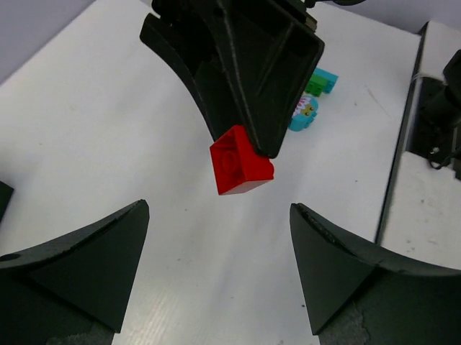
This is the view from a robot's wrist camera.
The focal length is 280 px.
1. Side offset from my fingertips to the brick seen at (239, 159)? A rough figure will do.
Just about 1 centimetre to the right.
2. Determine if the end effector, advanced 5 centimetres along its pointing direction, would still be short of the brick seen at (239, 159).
No
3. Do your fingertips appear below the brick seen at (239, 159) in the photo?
Yes.
